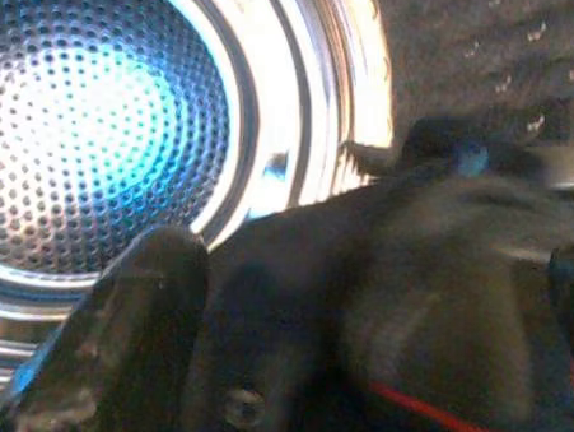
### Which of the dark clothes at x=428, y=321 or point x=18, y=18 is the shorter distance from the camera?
The dark clothes at x=428, y=321, by the look of it.

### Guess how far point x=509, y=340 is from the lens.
Point x=509, y=340 sits about 9.4 centimeters away.

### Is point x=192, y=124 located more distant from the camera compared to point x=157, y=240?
yep

